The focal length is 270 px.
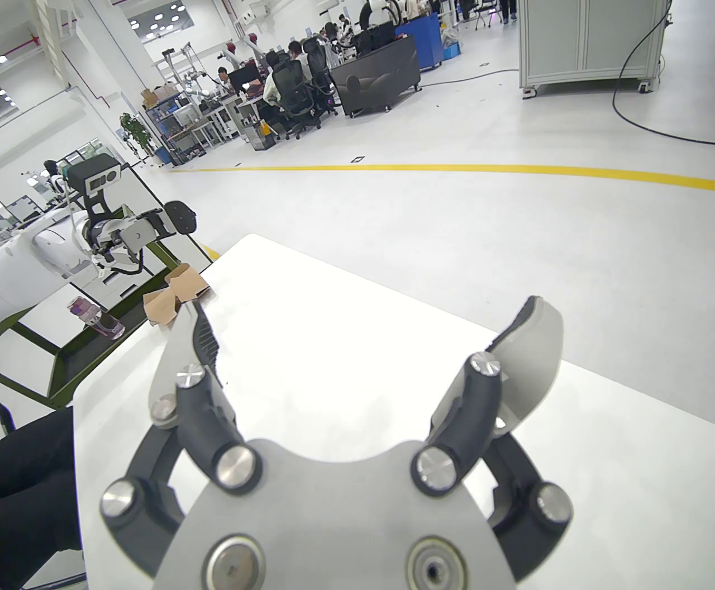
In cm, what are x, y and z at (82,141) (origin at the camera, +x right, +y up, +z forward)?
(-401.9, 204.2, 363.2)

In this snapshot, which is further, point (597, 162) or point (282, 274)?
point (597, 162)

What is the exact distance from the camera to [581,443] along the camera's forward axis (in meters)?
0.227

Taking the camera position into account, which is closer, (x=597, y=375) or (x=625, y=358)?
(x=597, y=375)

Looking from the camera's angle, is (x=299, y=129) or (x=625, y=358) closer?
(x=625, y=358)

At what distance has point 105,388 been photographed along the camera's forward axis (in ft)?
1.695

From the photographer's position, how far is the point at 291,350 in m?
0.434

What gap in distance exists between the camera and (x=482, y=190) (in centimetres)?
158.3

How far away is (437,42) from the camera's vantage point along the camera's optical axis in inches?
137.18

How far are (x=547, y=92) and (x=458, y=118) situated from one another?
0.821 metres

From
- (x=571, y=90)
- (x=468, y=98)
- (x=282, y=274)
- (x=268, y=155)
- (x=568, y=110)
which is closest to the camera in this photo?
(x=282, y=274)

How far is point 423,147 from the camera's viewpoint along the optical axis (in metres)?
2.256

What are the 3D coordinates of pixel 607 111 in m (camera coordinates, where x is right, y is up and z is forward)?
(1.868, 1.209, 1.741)

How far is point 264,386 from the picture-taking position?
40.3cm

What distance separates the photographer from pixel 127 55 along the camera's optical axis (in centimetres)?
320.7

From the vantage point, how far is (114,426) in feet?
1.455

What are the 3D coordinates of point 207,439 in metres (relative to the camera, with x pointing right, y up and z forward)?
(-0.036, -0.040, 0.063)

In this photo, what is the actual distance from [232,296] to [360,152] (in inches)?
95.57

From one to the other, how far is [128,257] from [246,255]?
11.75 inches

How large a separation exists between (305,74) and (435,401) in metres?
3.903

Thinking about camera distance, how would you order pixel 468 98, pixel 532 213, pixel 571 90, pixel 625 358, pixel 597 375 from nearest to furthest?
pixel 597 375 → pixel 625 358 → pixel 532 213 → pixel 571 90 → pixel 468 98

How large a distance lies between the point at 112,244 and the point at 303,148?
10.628 feet

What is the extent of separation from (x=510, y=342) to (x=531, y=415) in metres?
0.258
